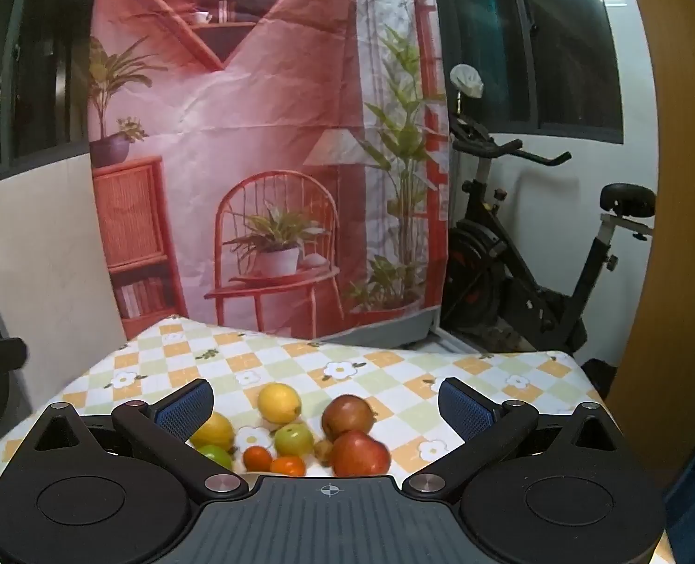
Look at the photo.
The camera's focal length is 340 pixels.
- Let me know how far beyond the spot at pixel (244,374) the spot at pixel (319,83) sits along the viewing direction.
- Looks like 427 millimetres.
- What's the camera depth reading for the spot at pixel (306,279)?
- Roughly 1168 millimetres from the viewpoint.
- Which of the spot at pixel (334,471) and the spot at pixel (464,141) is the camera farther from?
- The farther one is the spot at pixel (464,141).
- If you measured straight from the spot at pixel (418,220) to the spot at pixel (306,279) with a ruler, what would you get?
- The distance is about 506 millimetres.
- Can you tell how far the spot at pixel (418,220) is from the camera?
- The depth is 1330 millimetres.
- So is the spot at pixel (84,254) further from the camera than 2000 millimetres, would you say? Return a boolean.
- False
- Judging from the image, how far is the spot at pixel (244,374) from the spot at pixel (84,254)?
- The distance is about 959 millimetres.
